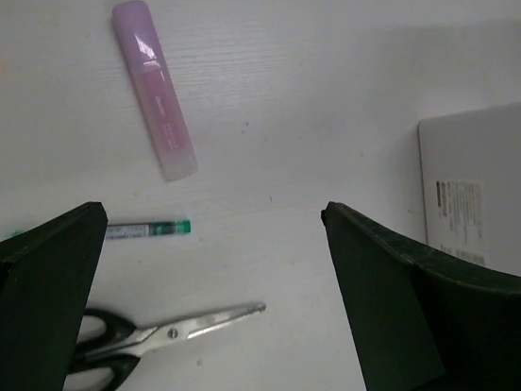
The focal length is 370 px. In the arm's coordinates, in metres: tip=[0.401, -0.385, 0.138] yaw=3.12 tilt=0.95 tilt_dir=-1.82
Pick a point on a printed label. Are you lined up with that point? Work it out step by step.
Printed label: at (460, 215)
Spot straight below the gripper: (172, 197)
Offset right in the picture ≈ 0.216 m
Offset up in the picture ≈ -0.017 m
Picture right, in the arm's axes = (cos(yaw), sin(yaw)) = (cos(3.12), sin(3.12)) = (-1.000, 0.022)
Picture up, in the arm's axes = (-sin(yaw), cos(yaw)) = (-0.022, -1.000)
Move = offset right × picture right + offset up × picture up = 0.216 × (-1.000, 0.022) + (-0.017) × (-0.022, -1.000) = (-0.216, 0.022) m
Goal = tip + move = (0.401, -0.385) + (-0.216, 0.022) = (0.185, -0.363) m
Length of the move = √((-0.216)² + 0.022²) = 0.217 m
Lined up (within 0.02 m)? 0.217 ≥ 0.02, so no
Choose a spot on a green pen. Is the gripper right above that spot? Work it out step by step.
Green pen: at (164, 228)
Spot straight below the gripper: (172, 197)
Offset right in the picture ≈ -0.007 m
Offset up in the picture ≈ -0.020 m
Picture right, in the arm's axes = (cos(yaw), sin(yaw)) = (cos(3.12), sin(3.12)) = (-1.000, 0.022)
Picture up, in the arm's axes = (-sin(yaw), cos(yaw)) = (-0.022, -1.000)
Move = offset right × picture right + offset up × picture up = -0.007 × (-1.000, 0.022) + (-0.020) × (-0.022, -1.000) = (0.007, 0.020) m
Goal = tip + move = (0.401, -0.385) + (0.007, 0.020) = (0.408, -0.365) m
Length of the move = √(0.007² + 0.020²) = 0.021 m
Lined up (within 0.02 m)? 0.021 ≥ 0.02, so no
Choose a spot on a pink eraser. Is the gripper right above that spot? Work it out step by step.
Pink eraser: at (139, 41)
Spot straight below the gripper: (172, 197)
Offset right in the picture ≈ -0.024 m
Offset up in the picture ≈ 0.104 m
Picture right, in the arm's axes = (cos(yaw), sin(yaw)) = (cos(3.12), sin(3.12)) = (-1.000, 0.022)
Picture up, in the arm's axes = (-sin(yaw), cos(yaw)) = (-0.022, -1.000)
Move = offset right × picture right + offset up × picture up = -0.024 × (-1.000, 0.022) + 0.104 × (-0.022, -1.000) = (0.022, -0.105) m
Goal = tip + move = (0.401, -0.385) + (0.022, -0.105) = (0.423, -0.490) m
Length of the move = √(0.022² + (-0.105)²) = 0.107 m
Lined up (within 0.02 m)? 0.107 ≥ 0.02, so no
